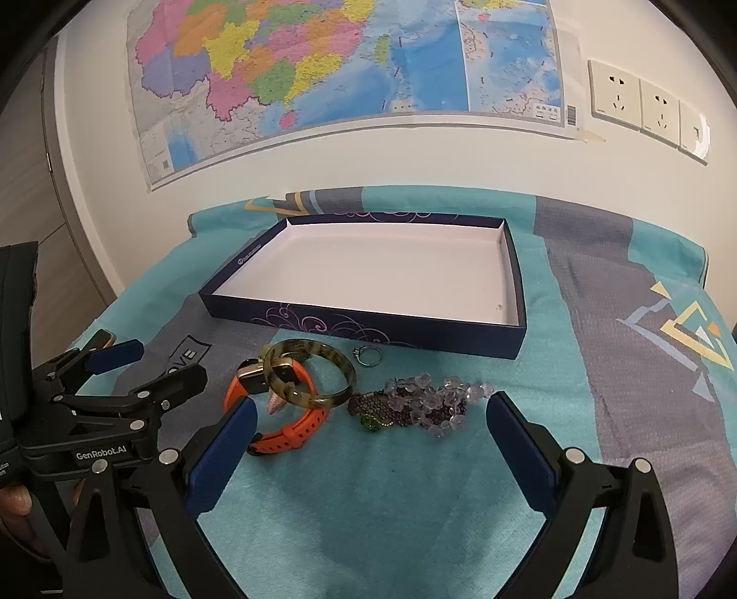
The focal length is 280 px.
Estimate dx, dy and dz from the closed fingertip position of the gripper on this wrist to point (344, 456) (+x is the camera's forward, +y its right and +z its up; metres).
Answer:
(0.020, -0.016, -0.043)

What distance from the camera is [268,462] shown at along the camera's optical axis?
0.149 metres

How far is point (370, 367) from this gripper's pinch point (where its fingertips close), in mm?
68

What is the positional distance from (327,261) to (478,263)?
0.547 feet

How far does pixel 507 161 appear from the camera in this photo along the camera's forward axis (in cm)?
30.9

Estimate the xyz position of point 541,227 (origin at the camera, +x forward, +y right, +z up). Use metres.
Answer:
(0.327, 0.238, 0.127)

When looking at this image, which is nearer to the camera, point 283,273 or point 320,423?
point 320,423

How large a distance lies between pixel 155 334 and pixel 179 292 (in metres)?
0.085

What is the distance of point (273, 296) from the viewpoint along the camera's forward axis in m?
0.281

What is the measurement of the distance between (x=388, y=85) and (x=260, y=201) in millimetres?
300

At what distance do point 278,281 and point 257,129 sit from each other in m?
0.311

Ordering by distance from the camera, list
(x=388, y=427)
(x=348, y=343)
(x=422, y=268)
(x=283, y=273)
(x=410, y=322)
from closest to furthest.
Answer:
(x=388, y=427), (x=410, y=322), (x=348, y=343), (x=422, y=268), (x=283, y=273)

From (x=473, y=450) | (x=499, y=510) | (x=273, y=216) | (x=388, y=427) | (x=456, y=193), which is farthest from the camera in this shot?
(x=273, y=216)

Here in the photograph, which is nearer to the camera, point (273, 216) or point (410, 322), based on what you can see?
point (410, 322)

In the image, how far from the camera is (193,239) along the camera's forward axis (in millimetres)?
510

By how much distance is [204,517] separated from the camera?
0.118m

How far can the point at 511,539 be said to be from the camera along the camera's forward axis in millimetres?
95

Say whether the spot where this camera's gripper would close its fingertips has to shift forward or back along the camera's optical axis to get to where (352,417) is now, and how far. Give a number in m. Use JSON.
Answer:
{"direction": "forward", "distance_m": 0.039}

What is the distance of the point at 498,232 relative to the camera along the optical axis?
298mm

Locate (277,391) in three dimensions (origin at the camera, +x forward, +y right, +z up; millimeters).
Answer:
(153, -53, -42)

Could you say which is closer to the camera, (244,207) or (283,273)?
(283,273)

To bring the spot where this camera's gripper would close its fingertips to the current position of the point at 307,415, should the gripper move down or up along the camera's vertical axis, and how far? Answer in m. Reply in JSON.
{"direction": "down", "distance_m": 0.020}

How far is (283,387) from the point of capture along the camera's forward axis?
0.152 meters

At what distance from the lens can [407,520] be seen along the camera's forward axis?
11.6cm

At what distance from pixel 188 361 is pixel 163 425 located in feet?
0.231

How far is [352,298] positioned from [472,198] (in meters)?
0.234

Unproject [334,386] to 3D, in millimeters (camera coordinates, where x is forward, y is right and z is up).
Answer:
(189, -24, -46)
